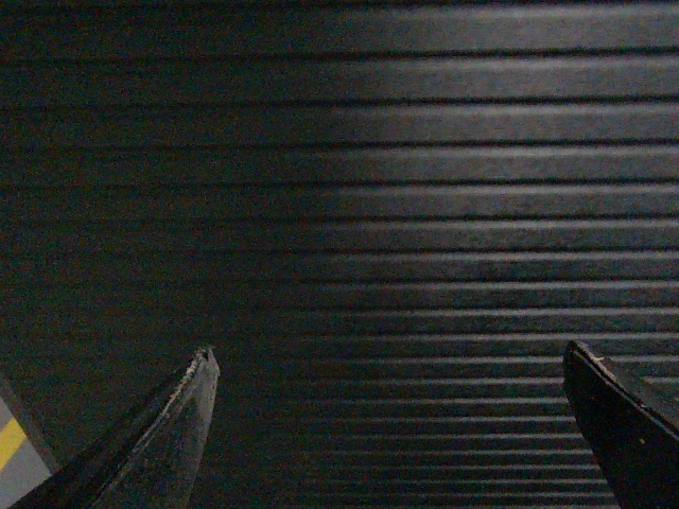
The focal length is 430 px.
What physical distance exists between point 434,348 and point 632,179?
16.6cm

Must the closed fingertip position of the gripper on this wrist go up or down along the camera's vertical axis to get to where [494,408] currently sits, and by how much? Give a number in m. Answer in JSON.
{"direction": "down", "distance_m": 0.095}

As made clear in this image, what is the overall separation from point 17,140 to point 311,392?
0.251m

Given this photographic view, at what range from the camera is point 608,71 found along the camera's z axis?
21.9 centimetres

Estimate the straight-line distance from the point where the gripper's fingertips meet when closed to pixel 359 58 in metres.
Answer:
0.173

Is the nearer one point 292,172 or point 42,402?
point 292,172

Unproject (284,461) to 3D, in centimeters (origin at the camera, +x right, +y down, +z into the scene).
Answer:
(-5.6, 17.6, 37.7)

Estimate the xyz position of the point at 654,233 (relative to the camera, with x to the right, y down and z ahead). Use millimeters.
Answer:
(192, -19, 265)

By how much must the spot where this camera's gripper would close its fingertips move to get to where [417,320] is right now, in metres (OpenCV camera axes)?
(0.040, 0.017, 0.201)

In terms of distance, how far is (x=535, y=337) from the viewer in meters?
0.304

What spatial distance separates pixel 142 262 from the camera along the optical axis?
0.274 meters

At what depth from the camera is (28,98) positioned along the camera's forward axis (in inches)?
8.80

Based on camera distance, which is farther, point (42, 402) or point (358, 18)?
point (42, 402)

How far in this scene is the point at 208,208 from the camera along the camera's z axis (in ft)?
0.837

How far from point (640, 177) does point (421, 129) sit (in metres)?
0.133

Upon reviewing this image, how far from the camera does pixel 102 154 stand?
0.784 ft

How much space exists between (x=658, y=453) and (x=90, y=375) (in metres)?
0.354

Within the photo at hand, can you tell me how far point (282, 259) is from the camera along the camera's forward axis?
27.4 cm

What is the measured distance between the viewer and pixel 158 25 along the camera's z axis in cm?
20.8

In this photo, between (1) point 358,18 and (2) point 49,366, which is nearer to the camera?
(1) point 358,18

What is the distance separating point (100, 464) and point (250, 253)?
0.687ft

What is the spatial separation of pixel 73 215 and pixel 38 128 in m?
0.051

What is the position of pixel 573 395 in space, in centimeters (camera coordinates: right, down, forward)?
(5.0, 2.9, 9.4)

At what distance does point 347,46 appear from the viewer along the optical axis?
212mm

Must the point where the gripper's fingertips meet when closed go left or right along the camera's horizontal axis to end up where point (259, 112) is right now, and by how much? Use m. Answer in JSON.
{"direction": "left", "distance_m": 0.056}
